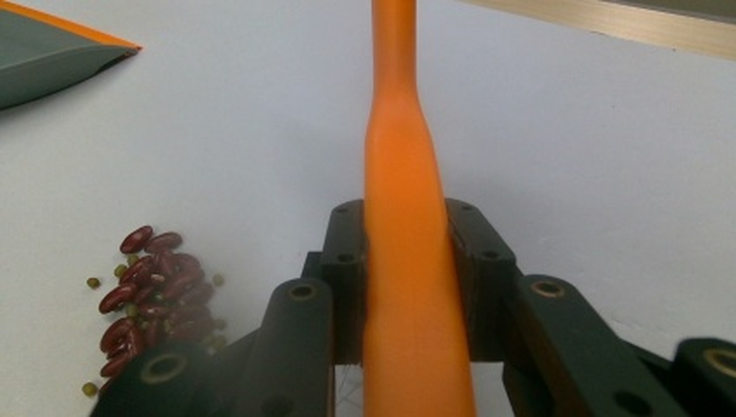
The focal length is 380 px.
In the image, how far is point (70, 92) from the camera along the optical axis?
25.3 centimetres

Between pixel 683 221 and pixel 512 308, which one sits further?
pixel 683 221

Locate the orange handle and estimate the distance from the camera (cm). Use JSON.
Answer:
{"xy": [408, 261], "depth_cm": 8.6}

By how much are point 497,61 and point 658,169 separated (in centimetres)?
11.9

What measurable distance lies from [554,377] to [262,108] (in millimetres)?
222

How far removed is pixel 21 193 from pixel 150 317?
0.399 feet

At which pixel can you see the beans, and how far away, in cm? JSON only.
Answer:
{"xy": [151, 291], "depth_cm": 15.5}

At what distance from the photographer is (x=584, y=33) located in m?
0.275

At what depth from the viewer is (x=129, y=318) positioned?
0.488ft

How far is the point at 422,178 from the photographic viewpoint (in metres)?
0.100

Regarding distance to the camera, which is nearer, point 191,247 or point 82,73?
point 191,247

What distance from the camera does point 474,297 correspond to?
0.076m

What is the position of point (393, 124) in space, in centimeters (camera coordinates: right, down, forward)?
(0.8, -2.7, 12.0)

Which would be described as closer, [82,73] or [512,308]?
[512,308]

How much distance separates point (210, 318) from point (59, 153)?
0.152 metres

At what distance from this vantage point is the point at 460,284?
0.271ft

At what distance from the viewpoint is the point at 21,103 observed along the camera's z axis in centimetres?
24.6

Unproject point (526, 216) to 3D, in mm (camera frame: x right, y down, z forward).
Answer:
(76, 4, 180)

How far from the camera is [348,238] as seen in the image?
0.087 m
